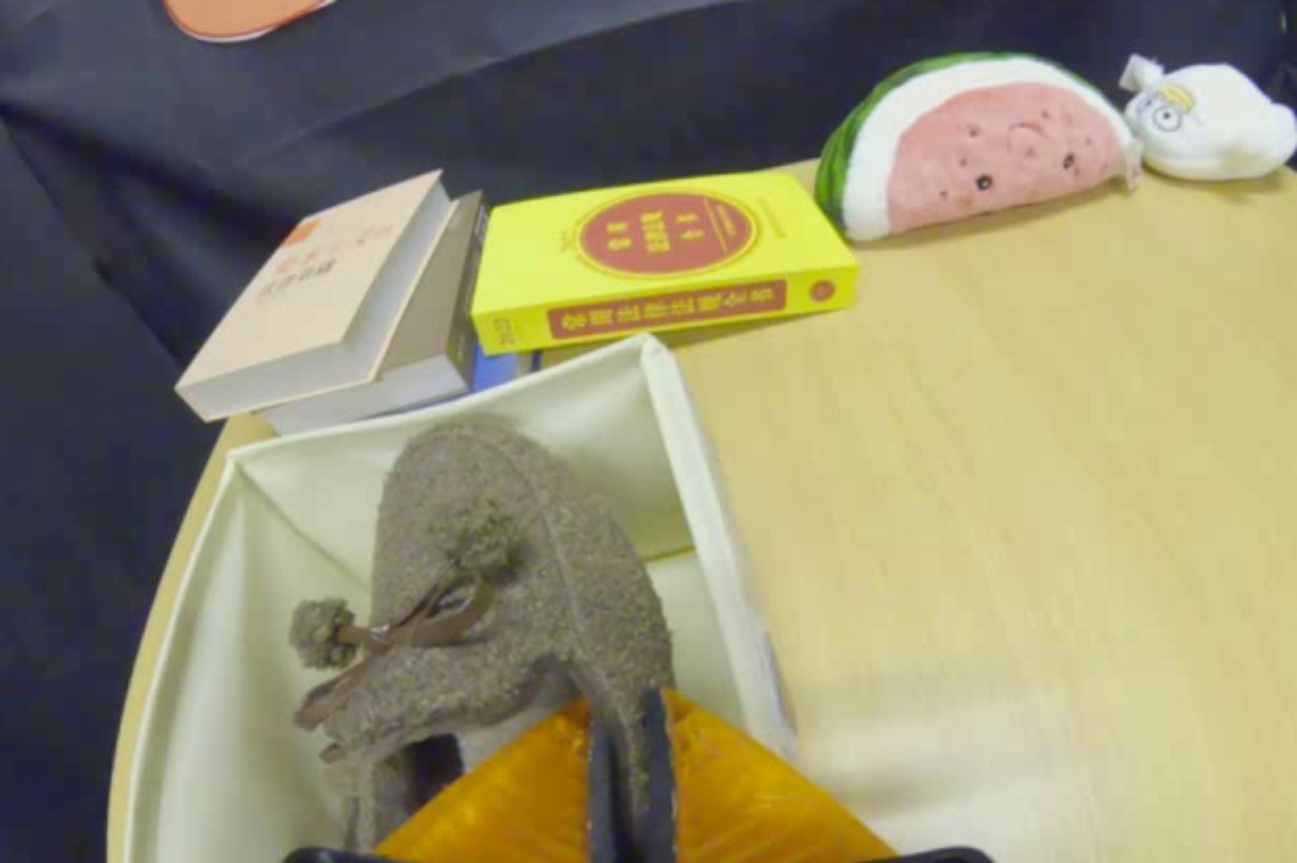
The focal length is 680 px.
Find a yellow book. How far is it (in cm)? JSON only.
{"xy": [649, 257], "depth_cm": 46.4}
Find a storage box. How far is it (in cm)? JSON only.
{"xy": [622, 426], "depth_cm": 24.2}
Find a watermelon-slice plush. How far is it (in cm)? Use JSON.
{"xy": [986, 131], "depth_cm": 44.4}
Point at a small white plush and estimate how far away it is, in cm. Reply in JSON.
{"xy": [1201, 146], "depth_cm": 43.8}
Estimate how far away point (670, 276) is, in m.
0.444
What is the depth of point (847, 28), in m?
0.649
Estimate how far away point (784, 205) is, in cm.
51.6
